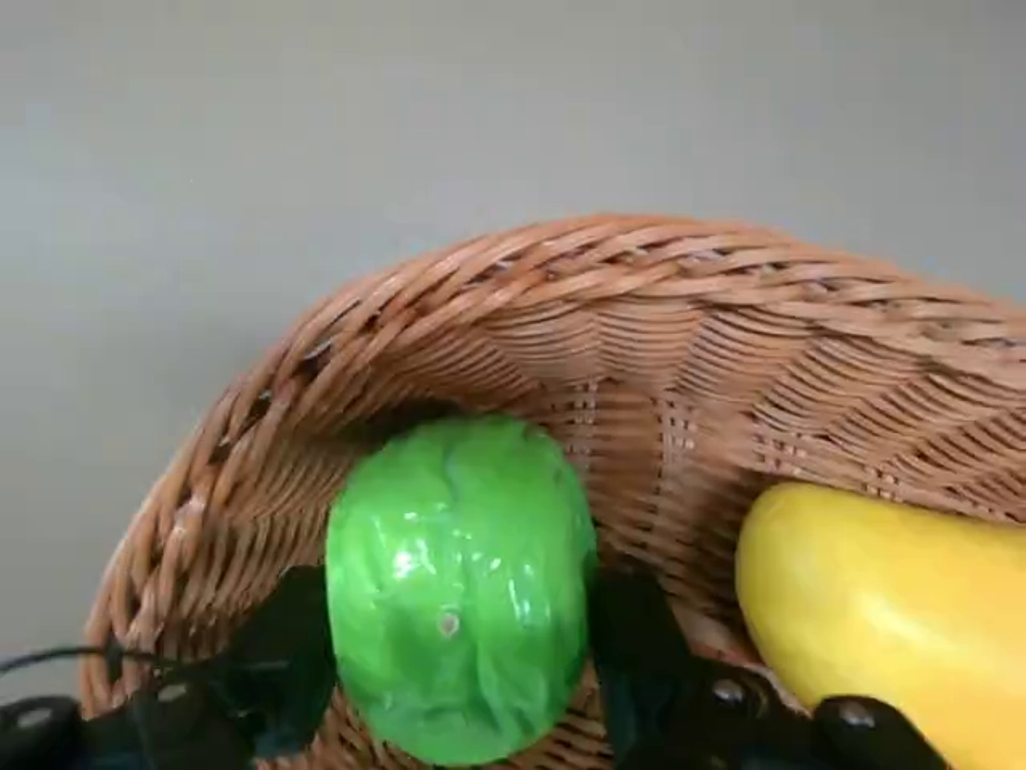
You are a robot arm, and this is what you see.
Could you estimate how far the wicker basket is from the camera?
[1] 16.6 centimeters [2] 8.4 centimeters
[1] 16.6 centimeters
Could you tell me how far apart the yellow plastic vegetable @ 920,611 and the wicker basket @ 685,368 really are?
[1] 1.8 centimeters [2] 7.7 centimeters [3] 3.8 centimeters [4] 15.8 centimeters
[2] 7.7 centimeters
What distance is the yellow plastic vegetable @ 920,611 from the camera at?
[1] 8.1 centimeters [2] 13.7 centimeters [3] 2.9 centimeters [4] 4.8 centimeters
[2] 13.7 centimeters
